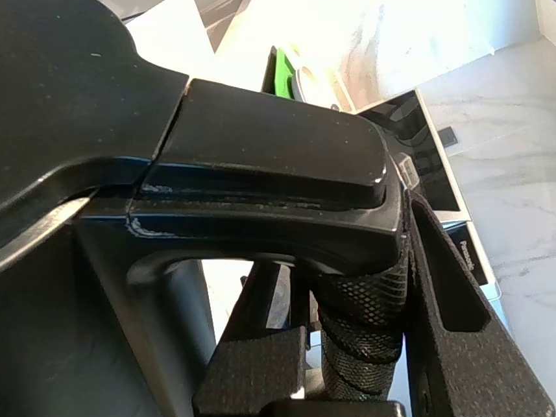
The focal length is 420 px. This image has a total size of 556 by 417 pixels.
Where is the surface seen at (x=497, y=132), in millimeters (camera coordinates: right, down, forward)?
(627, -217, 1130)

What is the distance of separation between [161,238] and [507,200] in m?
1.053

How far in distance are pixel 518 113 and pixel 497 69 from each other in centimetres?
26.4

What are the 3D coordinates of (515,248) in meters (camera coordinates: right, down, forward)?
(0.525, 0.088, 0.866)

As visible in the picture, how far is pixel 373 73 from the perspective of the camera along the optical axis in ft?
4.986

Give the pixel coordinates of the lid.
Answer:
(0, 109)

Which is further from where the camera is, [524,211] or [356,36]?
[356,36]

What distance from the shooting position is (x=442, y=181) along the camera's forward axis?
0.560 meters

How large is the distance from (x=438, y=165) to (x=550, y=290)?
422mm

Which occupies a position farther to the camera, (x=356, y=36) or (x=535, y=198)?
(x=356, y=36)

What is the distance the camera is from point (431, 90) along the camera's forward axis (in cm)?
144.1

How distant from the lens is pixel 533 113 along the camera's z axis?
1.097 metres

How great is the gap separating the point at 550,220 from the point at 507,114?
0.425 m

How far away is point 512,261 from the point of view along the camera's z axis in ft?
2.796

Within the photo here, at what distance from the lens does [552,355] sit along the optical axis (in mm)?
691

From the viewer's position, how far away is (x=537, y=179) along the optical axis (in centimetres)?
94.8

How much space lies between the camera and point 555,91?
1.106 meters
